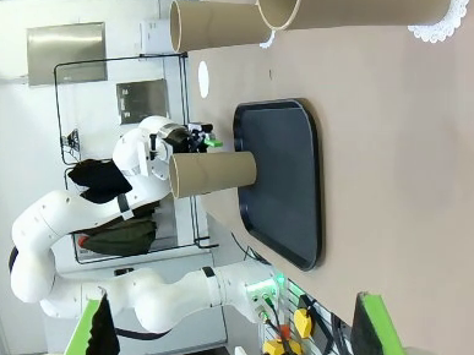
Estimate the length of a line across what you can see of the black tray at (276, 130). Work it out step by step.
Real size ≈ 26.2 cm
Opposite edges: (273, 102), (285, 257)
Size in the image = sqrt((285 - 273)^2 + (257 - 102)^2) = 155 px
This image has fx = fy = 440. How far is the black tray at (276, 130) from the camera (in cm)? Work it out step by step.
Depth = focal length * real size / size in the image = 440 * 26.2 / 155 = 74.4 cm
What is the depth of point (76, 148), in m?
4.363
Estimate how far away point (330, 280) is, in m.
0.624
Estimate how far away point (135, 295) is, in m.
1.111
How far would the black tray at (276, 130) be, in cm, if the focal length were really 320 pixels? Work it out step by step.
Depth = focal length * real size / size in the image = 320 * 26.2 / 155 = 54.1 cm
